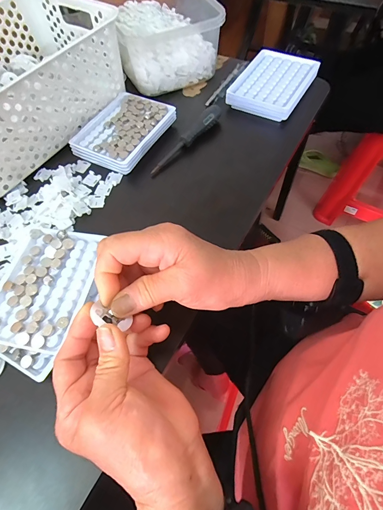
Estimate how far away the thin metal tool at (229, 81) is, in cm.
48.1
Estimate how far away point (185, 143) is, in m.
0.402
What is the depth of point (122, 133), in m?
0.408
